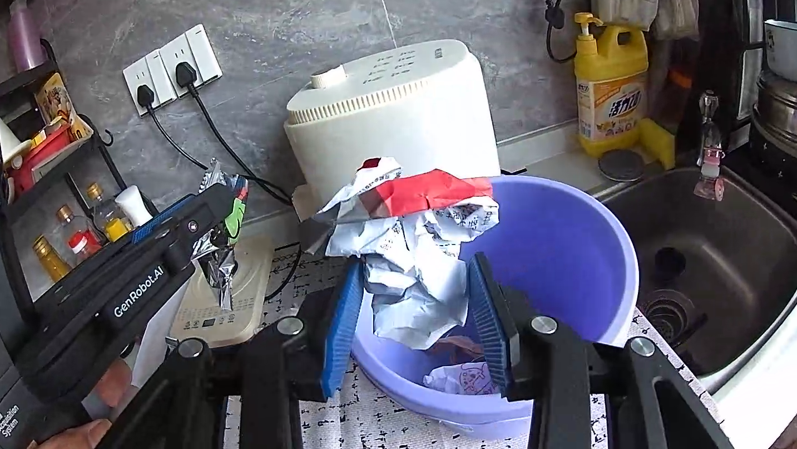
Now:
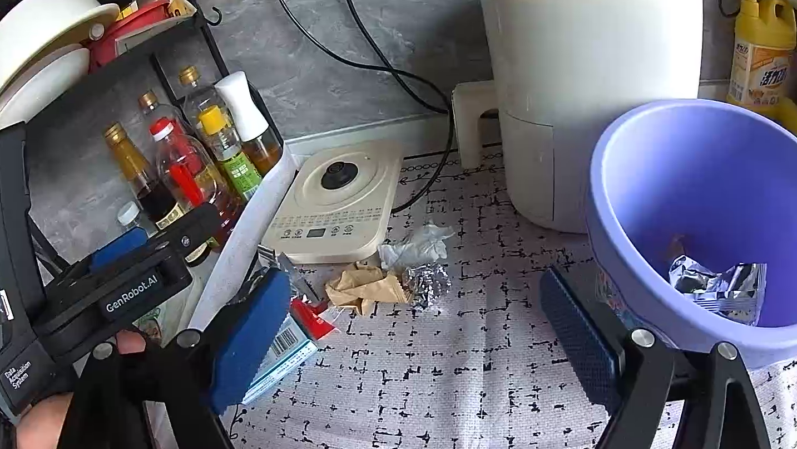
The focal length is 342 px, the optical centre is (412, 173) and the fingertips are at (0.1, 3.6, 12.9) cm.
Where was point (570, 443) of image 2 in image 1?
out of view
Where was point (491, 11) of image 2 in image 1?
[292, 139]
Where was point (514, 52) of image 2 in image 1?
[312, 174]
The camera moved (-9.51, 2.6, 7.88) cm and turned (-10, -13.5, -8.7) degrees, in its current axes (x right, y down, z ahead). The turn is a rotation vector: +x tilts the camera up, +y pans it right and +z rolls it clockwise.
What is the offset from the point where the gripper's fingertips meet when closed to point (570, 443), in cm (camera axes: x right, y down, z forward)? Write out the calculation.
Match in image 1: out of view, so can't triangulate
Depth by eye ≈ 17.2 cm
Right of the camera ≈ 11.7 cm
Down from the camera ≈ 19.9 cm
From the fingertips = (right, down, depth) - fingertips = (11.7, 19.9, 17.2) - (0.1, 3.6, 12.9) = (11.6, 16.3, 4.3) cm
Between the fingers? no
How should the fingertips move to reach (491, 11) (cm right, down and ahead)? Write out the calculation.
Match in image 1: (292, 139)
Lens distortion: too large to triangulate
Depth by eye ≈ 24.5 cm
Right of the camera ≈ 6.3 cm
Down from the camera ≈ -12.8 cm
From the fingertips = (right, down, depth) - fingertips = (6.3, -12.8, 24.5) - (0.1, 3.6, 12.9) = (6.2, -16.4, 11.6) cm
Between the fingers? no
